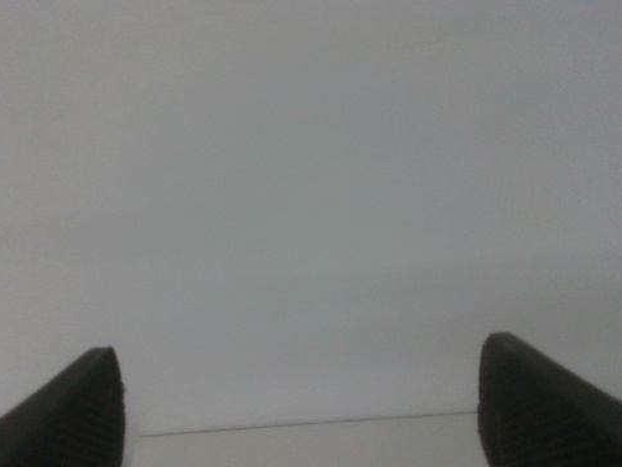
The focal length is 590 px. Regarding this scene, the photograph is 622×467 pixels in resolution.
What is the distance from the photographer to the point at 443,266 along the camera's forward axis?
551mm

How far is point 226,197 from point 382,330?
20.9cm

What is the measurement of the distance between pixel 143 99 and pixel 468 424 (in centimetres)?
48.8

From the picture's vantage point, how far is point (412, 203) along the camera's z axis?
0.520 metres

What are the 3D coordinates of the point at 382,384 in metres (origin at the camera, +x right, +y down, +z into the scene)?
(0.077, 0.162, 0.629)

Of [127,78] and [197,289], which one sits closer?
[127,78]

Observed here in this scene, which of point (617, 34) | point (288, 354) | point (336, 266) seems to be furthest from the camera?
point (288, 354)

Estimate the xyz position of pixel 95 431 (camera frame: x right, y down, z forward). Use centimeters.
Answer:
(-3.7, 3.4, 10.1)

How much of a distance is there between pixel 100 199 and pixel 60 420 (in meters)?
0.451

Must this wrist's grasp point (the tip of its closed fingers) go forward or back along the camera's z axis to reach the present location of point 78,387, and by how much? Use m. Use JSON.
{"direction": "back", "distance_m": 0.023}

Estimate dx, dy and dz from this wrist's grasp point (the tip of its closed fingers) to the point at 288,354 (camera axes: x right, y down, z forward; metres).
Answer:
(-0.024, 0.096, 0.484)

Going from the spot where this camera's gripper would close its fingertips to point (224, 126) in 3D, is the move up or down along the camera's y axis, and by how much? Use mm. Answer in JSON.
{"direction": "up", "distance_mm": 117}

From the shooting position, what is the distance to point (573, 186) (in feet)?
1.692

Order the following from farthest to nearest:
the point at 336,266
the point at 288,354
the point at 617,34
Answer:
the point at 288,354 → the point at 336,266 → the point at 617,34

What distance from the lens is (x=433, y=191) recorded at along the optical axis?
0.515m

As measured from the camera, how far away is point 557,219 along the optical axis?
530 millimetres

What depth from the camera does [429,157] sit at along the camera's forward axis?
1.642 feet

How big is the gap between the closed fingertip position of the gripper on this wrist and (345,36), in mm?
378

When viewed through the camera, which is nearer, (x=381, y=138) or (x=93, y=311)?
(x=381, y=138)

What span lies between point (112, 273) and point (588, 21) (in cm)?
45.3

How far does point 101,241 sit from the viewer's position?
1.742 ft

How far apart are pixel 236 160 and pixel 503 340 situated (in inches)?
16.00

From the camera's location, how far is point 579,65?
0.466m

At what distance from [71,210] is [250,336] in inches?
8.22

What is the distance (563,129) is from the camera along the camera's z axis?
0.491 m

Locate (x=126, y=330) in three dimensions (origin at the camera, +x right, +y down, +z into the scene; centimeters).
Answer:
(-18.4, 9.7, 58.1)

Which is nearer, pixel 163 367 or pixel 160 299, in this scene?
pixel 160 299
